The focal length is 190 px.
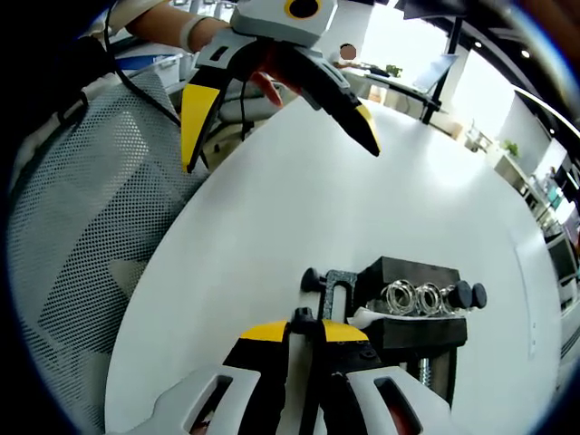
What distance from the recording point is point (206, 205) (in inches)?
7.03

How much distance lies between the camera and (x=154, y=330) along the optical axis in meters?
0.103

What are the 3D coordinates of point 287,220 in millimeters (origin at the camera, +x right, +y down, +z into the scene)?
(-11, -8, 179)

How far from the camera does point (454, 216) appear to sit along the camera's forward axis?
0.723 ft

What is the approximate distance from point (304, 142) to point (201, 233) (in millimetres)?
198

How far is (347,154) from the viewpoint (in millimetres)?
263

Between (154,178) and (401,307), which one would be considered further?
(154,178)

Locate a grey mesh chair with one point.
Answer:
[82,227]

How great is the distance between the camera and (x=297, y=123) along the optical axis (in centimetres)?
31.0

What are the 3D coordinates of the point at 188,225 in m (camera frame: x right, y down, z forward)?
(-0.107, -0.004, 0.163)

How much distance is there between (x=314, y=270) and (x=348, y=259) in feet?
0.127

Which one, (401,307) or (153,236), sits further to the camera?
(153,236)

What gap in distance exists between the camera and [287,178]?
213 millimetres

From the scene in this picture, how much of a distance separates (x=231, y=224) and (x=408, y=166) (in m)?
0.287

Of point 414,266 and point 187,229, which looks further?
point 187,229

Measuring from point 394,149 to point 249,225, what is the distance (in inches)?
11.83

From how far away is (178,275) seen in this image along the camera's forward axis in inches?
5.28

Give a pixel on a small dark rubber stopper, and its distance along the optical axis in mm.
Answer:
(302, 316), 122 mm

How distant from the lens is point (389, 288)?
0.099 metres
